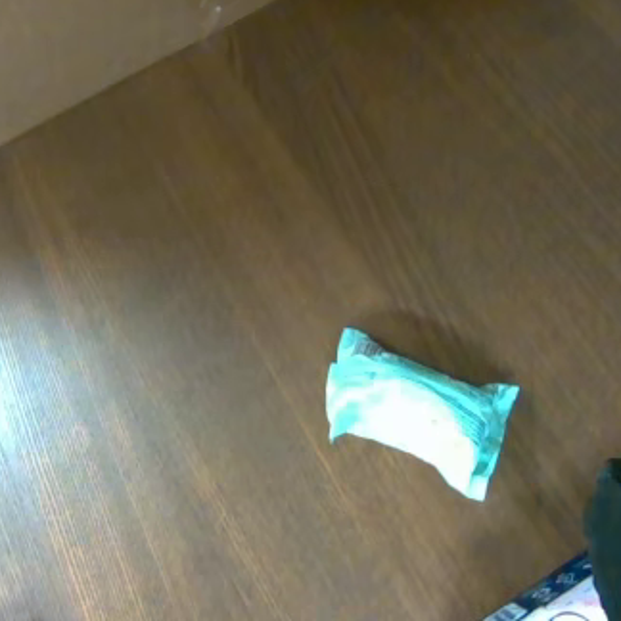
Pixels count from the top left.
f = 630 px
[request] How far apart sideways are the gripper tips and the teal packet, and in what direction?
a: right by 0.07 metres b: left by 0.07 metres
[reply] a
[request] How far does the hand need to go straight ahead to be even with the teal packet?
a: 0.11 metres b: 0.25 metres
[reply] b
